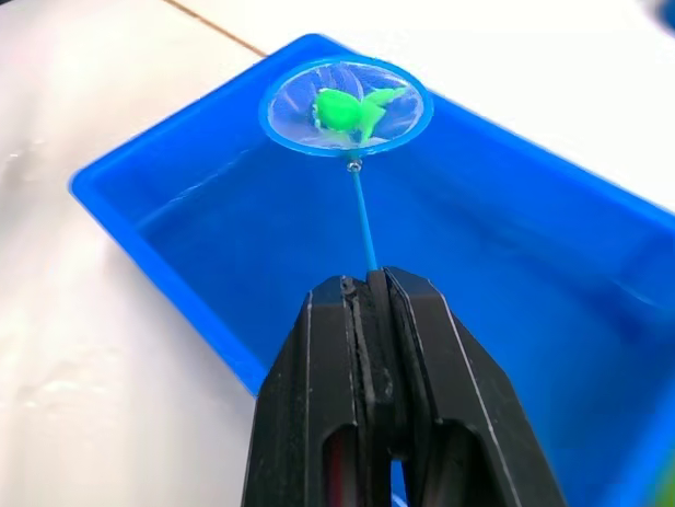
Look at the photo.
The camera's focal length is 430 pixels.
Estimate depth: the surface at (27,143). around 36.1cm
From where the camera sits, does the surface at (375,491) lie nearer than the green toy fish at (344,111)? yes
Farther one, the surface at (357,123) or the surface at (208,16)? the surface at (208,16)
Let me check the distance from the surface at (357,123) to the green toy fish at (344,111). around 0.8cm
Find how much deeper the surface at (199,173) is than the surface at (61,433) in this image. around 5.9cm
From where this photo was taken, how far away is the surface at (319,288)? around 7.9cm
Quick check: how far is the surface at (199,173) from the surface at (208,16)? around 26.6cm
